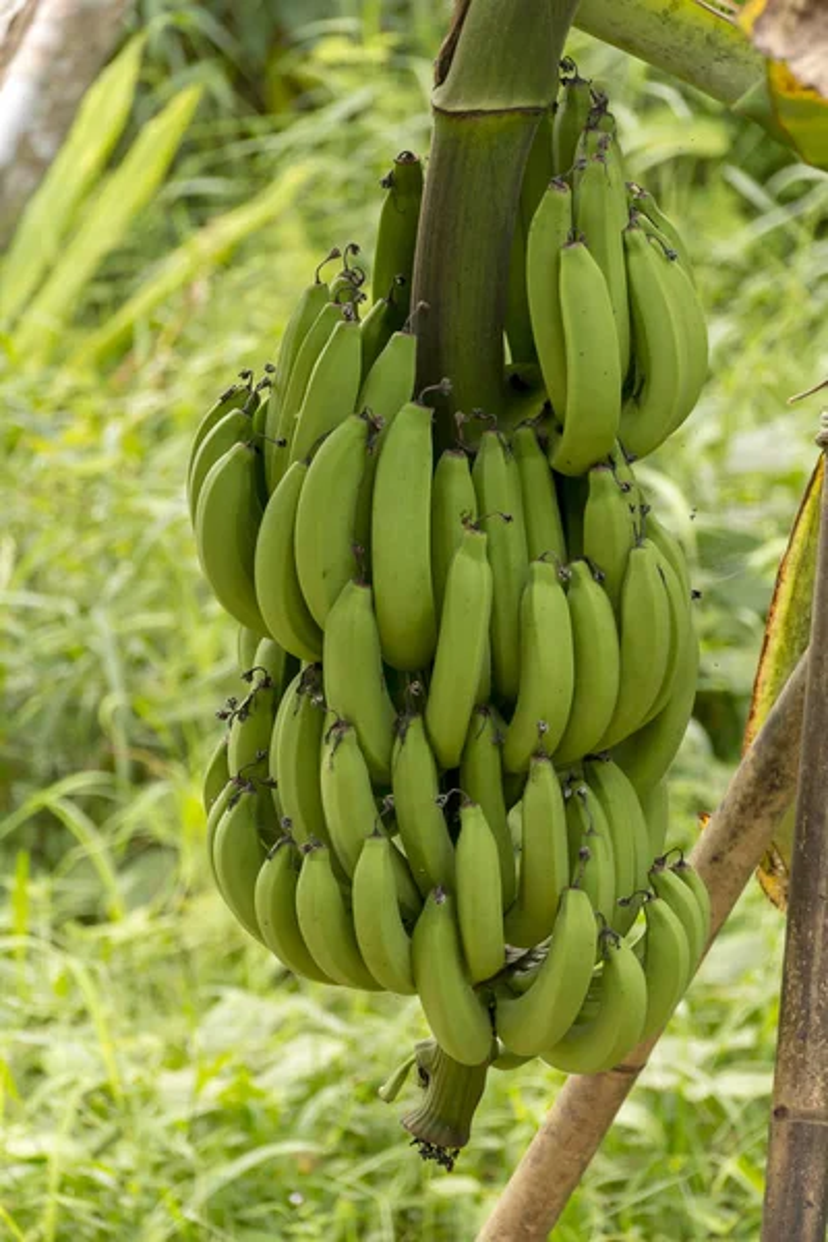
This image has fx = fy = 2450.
From where the picture was taken, the spot at x=56, y=79 is about 1.99 meters away.
The distance from the banana bunch @ x=468, y=644 to the spot at x=568, y=319 is 0.21 meters.
Between the spot at x=56, y=79 and the unripe banana @ x=504, y=557, the distance is 0.69 meters.
Seen from the camera, the banana bunch @ x=468, y=644 lies at a depth of 1.51 meters.
As the crow flies, the spot at x=533, y=729 to the spot at x=479, y=692 is 0.04 meters.
Seen from the camera, the unripe banana @ x=504, y=557 lies at a depth of 1.54 meters.
The depth at the spot at x=533, y=729 is 1.54 meters.
From the viewpoint of this photo, the spot at x=479, y=692 is 1.55 meters away.
